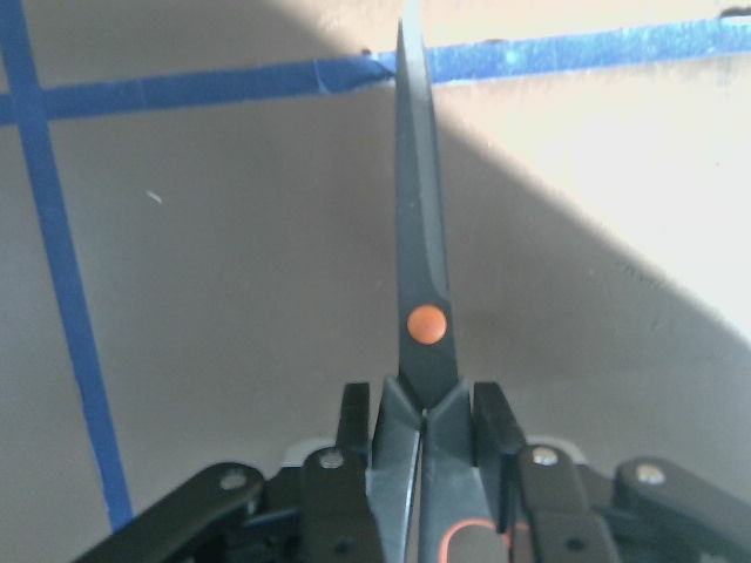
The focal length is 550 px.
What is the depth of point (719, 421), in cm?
18.9
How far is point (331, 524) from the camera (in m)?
0.086
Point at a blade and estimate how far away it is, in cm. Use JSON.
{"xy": [426, 364], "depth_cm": 14.4}
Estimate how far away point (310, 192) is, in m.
0.174
